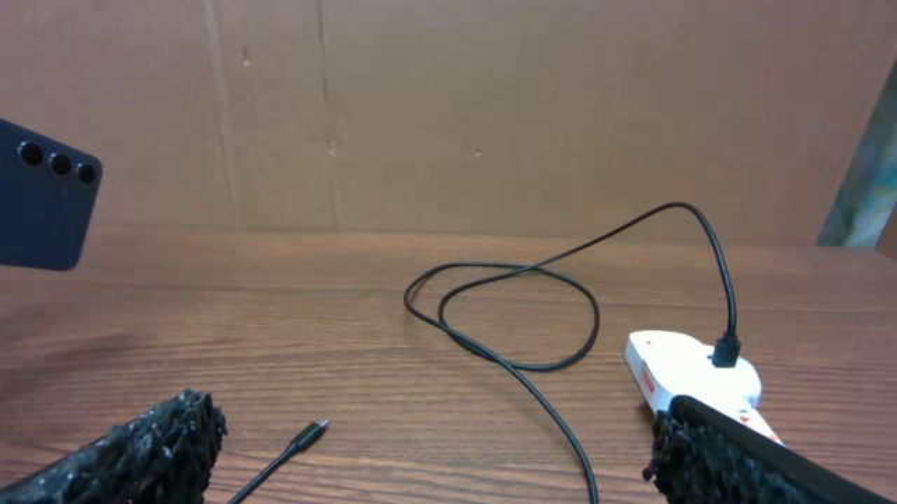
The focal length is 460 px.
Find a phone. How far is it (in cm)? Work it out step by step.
Pixel: (51, 175)
Edge pixels: (51, 139), (51, 269)
Span in pixels = 269 - 139 = 130 px
Actual span: about 7.6 cm
Depth = focal length * actual span / span in pixels = 460 * 7.6 / 130 = 26.9 cm
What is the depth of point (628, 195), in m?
0.604
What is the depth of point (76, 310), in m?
0.455
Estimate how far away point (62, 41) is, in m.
0.556
